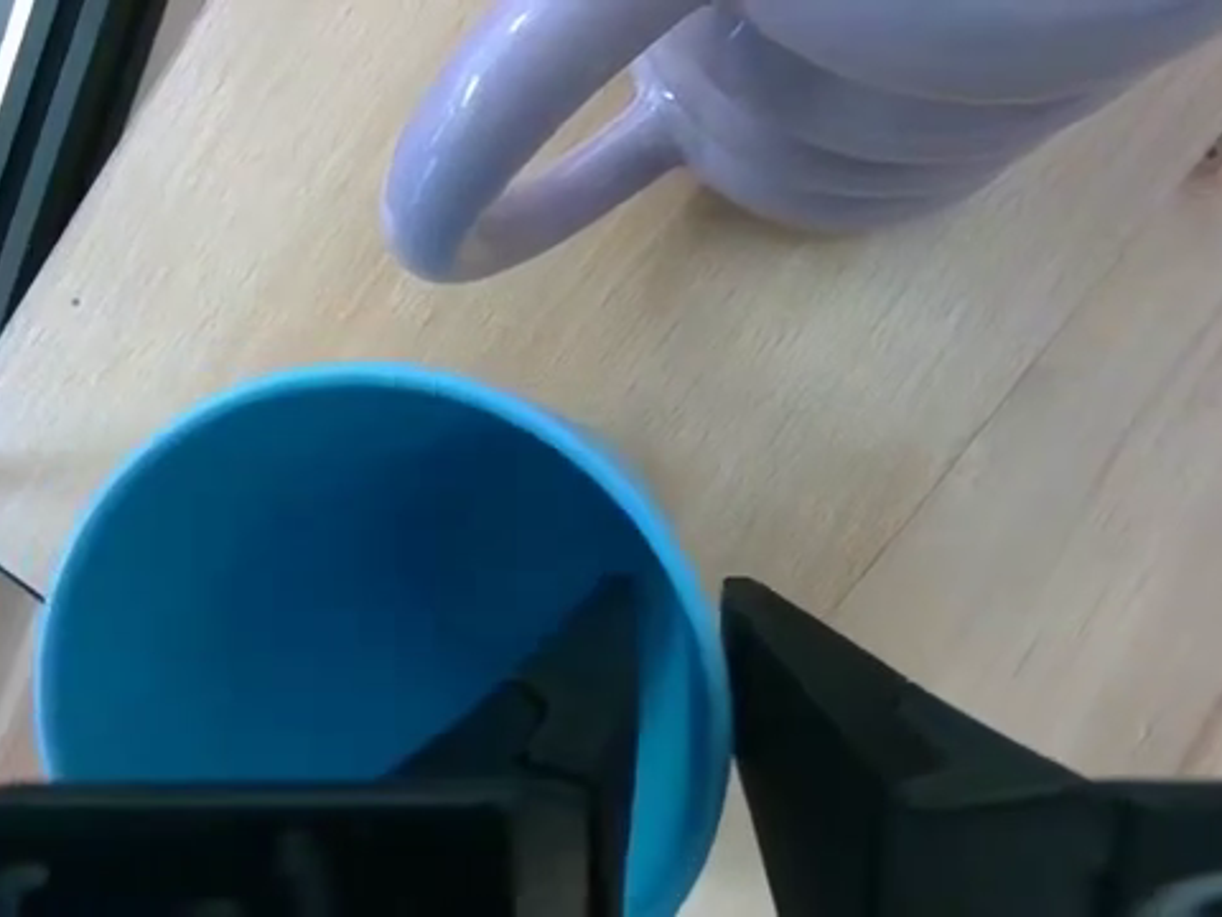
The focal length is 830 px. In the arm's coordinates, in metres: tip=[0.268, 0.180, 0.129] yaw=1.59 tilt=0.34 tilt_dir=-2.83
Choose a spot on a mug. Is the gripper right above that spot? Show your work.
Mug: pixel (843, 110)
Where the gripper would land: (688, 541)
Offset right in the picture ~ 0.023 m
Offset up in the picture ~ 0.071 m
Picture right, in the arm's axes = (cos(yaw), sin(yaw)) = (cos(1.59), sin(1.59)) = (-0.019, 1.000)
Picture up, in the arm's axes = (-sin(yaw), cos(yaw)) = (-1.000, -0.019)
Move = offset right * picture right + offset up * picture up = 0.023 * (-0.019, 1.000) + 0.071 * (-1.000, -0.019) = (-0.071, 0.022) m
New position = tip + move = (0.268, 0.180) + (-0.071, 0.022) = (0.197, 0.202) m
Distance to move = sqrt((-0.071)**2 + 0.022**2) = 0.074 m
Lined up (within 0.02 m)? 0.074 >= 0.02, so no
